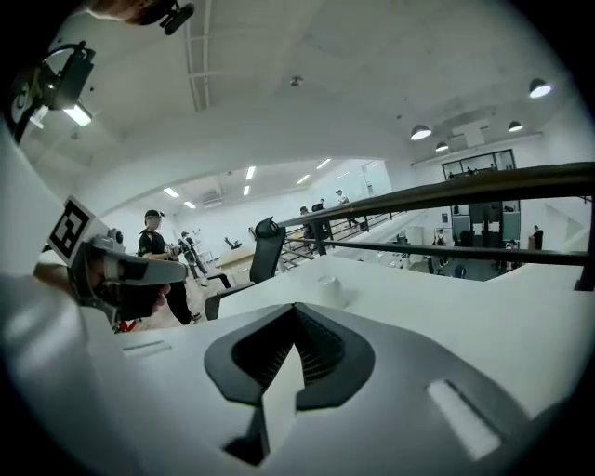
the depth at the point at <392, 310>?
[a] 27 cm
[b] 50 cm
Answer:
[a] 27 cm
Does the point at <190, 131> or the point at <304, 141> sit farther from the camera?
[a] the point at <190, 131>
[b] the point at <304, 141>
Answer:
[b] the point at <304, 141>
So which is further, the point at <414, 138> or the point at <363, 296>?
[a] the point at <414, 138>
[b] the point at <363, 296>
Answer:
[a] the point at <414, 138>
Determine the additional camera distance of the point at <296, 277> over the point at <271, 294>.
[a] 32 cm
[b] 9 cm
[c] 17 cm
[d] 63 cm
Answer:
[b] 9 cm
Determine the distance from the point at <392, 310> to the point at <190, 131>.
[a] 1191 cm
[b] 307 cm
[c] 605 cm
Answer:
[b] 307 cm
